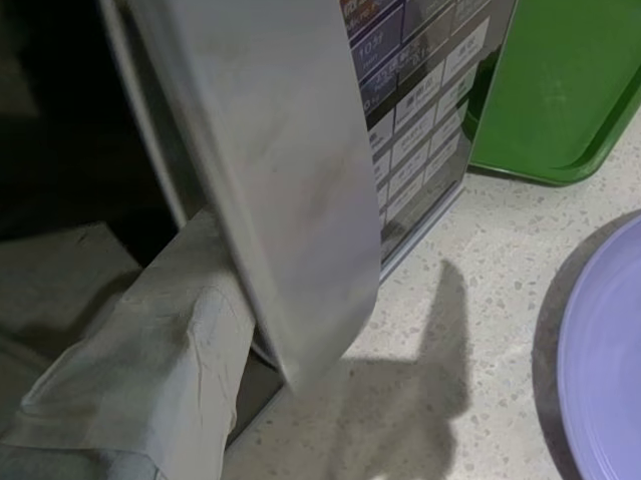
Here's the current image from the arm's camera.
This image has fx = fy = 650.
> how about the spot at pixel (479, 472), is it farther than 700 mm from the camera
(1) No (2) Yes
1
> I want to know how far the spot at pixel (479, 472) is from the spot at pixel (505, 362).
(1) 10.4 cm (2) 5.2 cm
2
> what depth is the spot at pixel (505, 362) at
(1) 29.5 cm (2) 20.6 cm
1
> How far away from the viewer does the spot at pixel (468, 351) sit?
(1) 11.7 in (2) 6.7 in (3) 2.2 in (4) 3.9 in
1
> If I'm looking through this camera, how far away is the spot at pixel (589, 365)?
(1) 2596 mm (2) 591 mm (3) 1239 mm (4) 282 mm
4
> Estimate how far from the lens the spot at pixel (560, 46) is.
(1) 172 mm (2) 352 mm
2
